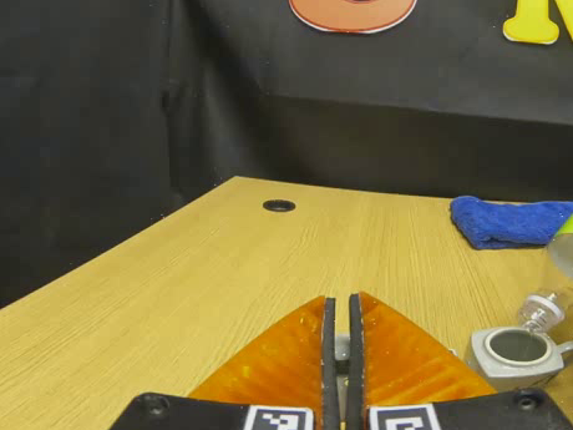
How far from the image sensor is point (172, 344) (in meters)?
0.292

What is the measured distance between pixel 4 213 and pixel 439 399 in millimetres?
779

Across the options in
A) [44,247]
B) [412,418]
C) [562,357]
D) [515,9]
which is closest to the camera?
[412,418]

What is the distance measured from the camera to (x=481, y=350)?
0.212m

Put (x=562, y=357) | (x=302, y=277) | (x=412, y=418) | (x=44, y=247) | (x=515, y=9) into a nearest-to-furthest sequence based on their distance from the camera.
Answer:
(x=412, y=418)
(x=562, y=357)
(x=302, y=277)
(x=515, y=9)
(x=44, y=247)

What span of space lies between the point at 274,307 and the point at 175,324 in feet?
0.306

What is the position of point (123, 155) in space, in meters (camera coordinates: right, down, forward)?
(-0.344, -0.127, 0.780)

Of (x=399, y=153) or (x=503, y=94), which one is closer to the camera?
(x=503, y=94)

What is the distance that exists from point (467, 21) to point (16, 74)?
84.0 centimetres

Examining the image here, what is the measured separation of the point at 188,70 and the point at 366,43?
395mm

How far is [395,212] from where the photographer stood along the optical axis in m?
0.634

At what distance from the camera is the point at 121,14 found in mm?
667

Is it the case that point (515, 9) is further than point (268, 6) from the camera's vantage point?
No

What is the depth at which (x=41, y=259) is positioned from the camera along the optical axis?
2.287 ft

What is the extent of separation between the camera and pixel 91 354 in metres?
0.260

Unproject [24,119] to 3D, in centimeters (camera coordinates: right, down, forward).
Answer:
(-49.0, -16.4, 59.8)

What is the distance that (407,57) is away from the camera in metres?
0.647

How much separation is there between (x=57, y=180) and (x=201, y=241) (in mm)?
399

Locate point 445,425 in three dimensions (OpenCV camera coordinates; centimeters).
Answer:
(3.0, 5.2, 6.8)

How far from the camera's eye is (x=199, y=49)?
79.0cm

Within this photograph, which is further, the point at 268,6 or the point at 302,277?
the point at 268,6

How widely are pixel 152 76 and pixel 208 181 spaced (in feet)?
0.961

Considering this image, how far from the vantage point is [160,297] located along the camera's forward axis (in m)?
0.357
